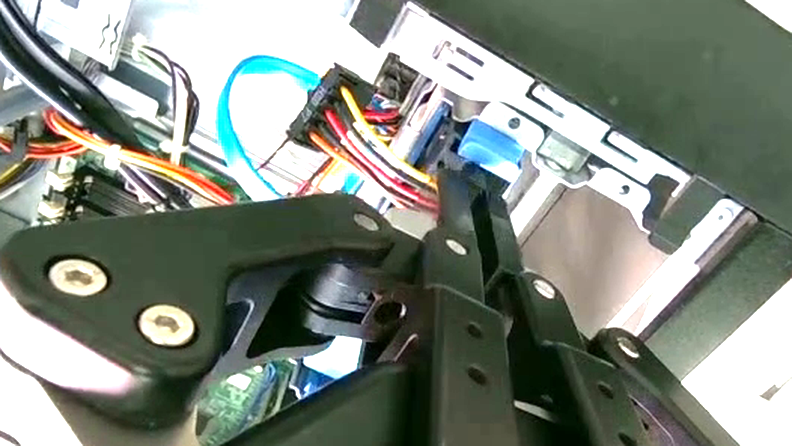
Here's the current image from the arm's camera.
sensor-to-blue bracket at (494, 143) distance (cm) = 15.7
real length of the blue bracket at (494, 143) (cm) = 1.6
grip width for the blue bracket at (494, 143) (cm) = 1.0
